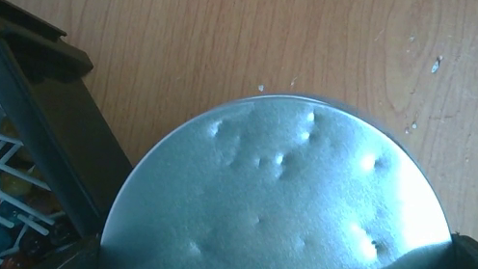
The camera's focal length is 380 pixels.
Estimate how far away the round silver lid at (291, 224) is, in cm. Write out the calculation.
Physical size ≈ 7.8 cm
Endpoints: (105, 224), (447, 224)
Size in the image = 447 − 105 = 342 px
Depth = focal length × physical size / size in the image = 380 × 7.8 / 342 = 8.7 cm
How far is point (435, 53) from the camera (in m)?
0.202
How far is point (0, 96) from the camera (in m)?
0.125
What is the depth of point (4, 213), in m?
0.186
